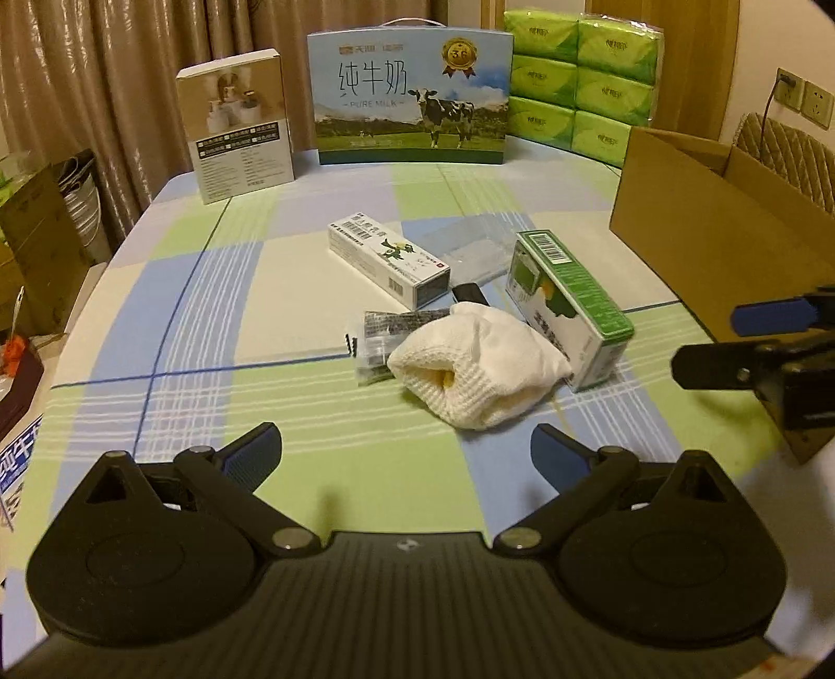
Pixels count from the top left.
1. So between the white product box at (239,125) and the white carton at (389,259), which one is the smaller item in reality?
the white carton
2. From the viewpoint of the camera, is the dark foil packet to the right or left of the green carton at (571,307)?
left
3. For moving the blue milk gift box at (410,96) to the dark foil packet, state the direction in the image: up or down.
down
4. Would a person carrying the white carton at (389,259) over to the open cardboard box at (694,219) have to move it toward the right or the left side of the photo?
right
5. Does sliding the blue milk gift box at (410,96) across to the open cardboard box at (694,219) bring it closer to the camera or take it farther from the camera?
closer
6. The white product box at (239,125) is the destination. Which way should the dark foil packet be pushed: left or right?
left
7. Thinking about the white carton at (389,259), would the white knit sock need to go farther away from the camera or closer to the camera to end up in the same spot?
farther
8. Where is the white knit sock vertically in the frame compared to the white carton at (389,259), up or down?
down
